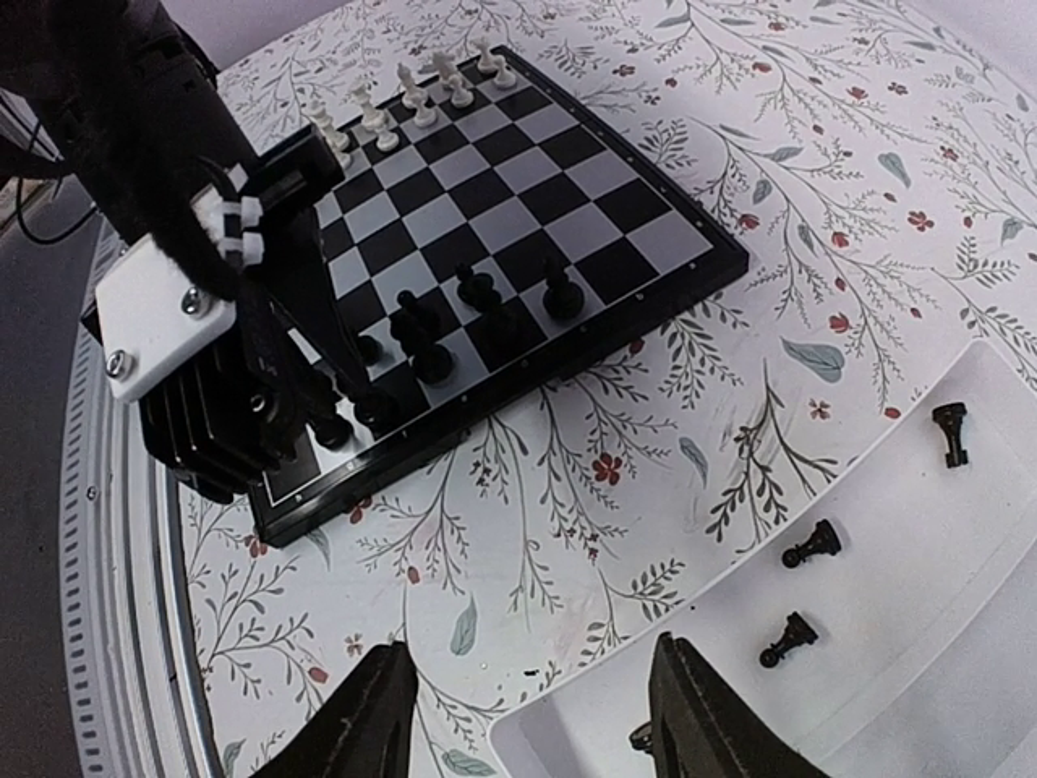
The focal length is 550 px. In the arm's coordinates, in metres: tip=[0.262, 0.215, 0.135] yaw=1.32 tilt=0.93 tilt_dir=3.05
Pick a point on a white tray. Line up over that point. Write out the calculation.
White tray: pixel (916, 684)
Where the gripper would land: (594, 653)
Offset right in the picture ≈ 0.135 m
Offset up in the picture ≈ -0.034 m
Picture right, in the arm's axes = (cos(yaw), sin(yaw)) = (cos(1.32), sin(1.32)) = (0.248, 0.969)
Picture up, in the arm's axes = (-sin(yaw), cos(yaw)) = (-0.969, 0.248)
Move = offset right × picture right + offset up × picture up = 0.135 × (0.248, 0.969) + (-0.034) × (-0.969, 0.248) = (0.066, 0.122) m
Target = tip + move = (0.262, 0.215) + (0.066, 0.122) = (0.328, 0.337) m
Length of the move = √(0.066² + 0.122²) = 0.139 m
Lined up before moving (within 0.02 m)? 0.139 ≥ 0.02, so no
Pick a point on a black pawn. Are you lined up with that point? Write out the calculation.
Black pawn: pixel (822, 542)
Where the gripper would land: (594, 653)
Offset right in the picture ≈ 0.096 m
Offset up in the picture ≈ 0.034 m
Picture right, in the arm's axes = (cos(yaw), sin(yaw)) = (cos(1.32), sin(1.32)) = (0.248, 0.969)
Picture up, in the arm's axes = (-sin(yaw), cos(yaw)) = (-0.969, 0.248)
Move = offset right × picture right + offset up × picture up = 0.096 × (0.248, 0.969) + 0.034 × (-0.969, 0.248) = (-0.009, 0.101) m
Target = tip + move = (0.262, 0.215) + (-0.009, 0.101) = (0.253, 0.316) m
Length of the move = √((-0.009)² + 0.101²) = 0.101 m
Lined up (within 0.02 m)? 0.101 ≥ 0.02, so no
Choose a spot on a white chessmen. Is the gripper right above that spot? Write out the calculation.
White chessmen: pixel (462, 98)
Where the gripper would land: (594, 653)
Offset right in the picture ≈ -0.061 m
Offset up in the picture ≈ 0.344 m
Picture right, in the arm's axes = (cos(yaw), sin(yaw)) = (cos(1.32), sin(1.32)) = (0.248, 0.969)
Picture up, in the arm's axes = (-sin(yaw), cos(yaw)) = (-0.969, 0.248)
Move = offset right × picture right + offset up × picture up = -0.061 × (0.248, 0.969) + 0.344 × (-0.969, 0.248) = (-0.348, 0.026) m
Target = tip + move = (0.262, 0.215) + (-0.348, 0.026) = (-0.086, 0.241) m
Length of the move = √((-0.348)² + 0.026²) = 0.349 m
Lined up (within 0.02 m)? 0.349 ≥ 0.02, so no
